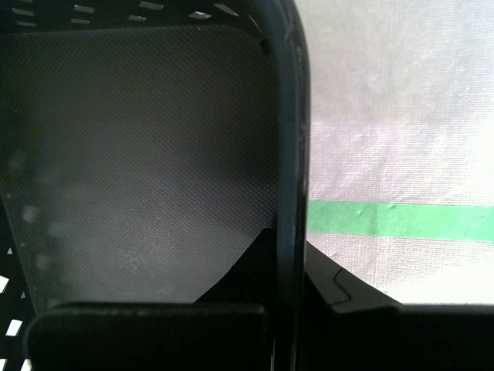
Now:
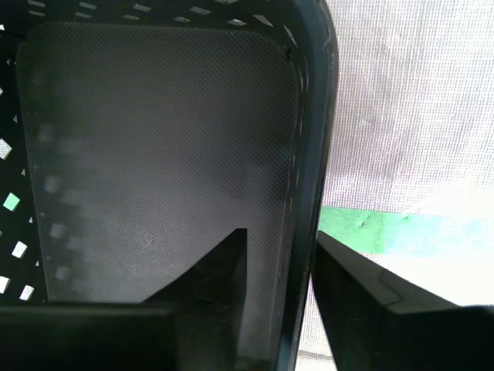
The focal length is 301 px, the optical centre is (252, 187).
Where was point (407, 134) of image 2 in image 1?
[388, 145]
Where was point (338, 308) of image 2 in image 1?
on the gripper
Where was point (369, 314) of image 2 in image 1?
on the gripper
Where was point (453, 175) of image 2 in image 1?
[425, 173]
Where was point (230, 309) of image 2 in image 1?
on the gripper
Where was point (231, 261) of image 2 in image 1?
on the gripper
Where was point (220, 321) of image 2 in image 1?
on the gripper
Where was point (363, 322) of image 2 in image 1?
on the gripper
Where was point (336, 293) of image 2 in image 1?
on the gripper
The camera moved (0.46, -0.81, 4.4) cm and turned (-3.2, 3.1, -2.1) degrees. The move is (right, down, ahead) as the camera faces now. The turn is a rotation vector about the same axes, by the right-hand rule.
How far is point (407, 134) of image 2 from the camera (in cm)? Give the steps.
Same point in image 1: (388, 145)
Lens distortion: small
Without the rotation = (388, 145) rotated by (3.2, -3.1, 2.1) degrees = (372, 134)
Disparity in x = 372 - 407 = -35 px
Pixels from centre = 372 - 252 = 120 px
Depth = (focal length * move right - pixels from centre * move ahead) / disparity = (301 * 0.46 - 120 * 4.4) / (-35) = (138.46 - 528) / (-35) = -389.54 / (-35) = 11.1 cm
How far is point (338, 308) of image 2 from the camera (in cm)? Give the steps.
Same point in image 1: it moves with the camera, so can't triangulate
Depth by eye ≈ 7.7 cm
